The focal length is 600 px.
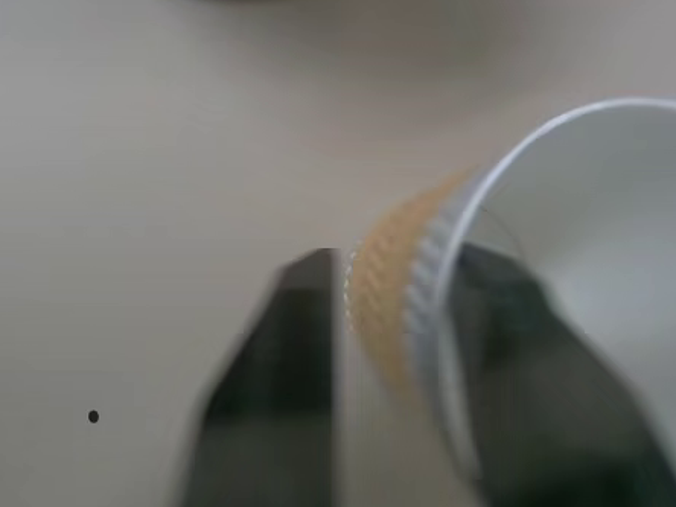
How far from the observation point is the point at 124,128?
15.8 centimetres

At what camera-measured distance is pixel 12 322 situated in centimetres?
15.4

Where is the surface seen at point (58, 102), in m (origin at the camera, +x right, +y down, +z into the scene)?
(-0.074, -0.040, 0.154)

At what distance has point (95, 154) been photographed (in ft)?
0.52

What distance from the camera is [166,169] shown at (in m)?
0.16

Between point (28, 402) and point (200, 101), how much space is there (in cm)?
9.1

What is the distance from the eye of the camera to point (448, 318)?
8.6 centimetres

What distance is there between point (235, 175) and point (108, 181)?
0.110 ft

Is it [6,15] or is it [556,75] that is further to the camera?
[556,75]

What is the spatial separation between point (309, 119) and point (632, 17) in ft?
0.42

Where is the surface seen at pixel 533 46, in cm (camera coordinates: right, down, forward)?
(6.5, -6.9, 19.4)

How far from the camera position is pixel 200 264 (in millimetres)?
165

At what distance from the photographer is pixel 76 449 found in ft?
0.52

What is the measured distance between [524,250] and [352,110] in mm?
63

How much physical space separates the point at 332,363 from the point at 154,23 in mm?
126

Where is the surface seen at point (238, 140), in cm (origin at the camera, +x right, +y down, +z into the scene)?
(-2.8, -3.1, 16.5)

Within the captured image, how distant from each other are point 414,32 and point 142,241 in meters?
0.10

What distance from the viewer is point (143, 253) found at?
16.1 centimetres

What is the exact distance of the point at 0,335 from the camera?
0.15 metres
